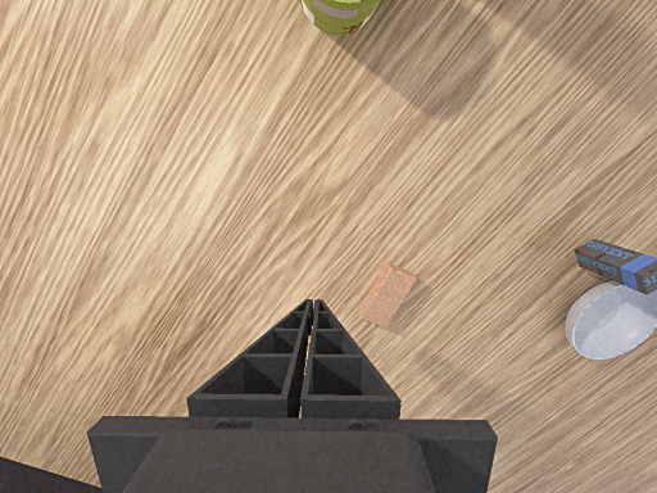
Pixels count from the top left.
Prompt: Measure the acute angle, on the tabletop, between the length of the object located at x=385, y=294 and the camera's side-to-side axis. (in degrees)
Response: 65°

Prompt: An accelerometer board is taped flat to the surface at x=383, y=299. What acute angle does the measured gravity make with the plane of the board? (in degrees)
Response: 89°

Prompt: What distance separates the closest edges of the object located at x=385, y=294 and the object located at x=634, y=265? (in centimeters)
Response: 14.6 centimeters

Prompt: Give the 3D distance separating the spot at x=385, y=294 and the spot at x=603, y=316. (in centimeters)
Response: 22.8 centimeters

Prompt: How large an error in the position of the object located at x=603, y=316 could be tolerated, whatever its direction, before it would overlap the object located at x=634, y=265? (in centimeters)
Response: 1.6 centimeters

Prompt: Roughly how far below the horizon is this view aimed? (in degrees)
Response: 70°

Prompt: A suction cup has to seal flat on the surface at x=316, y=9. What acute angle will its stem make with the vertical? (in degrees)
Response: 87°

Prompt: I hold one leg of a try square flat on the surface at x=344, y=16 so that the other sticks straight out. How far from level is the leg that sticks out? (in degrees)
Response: 3°

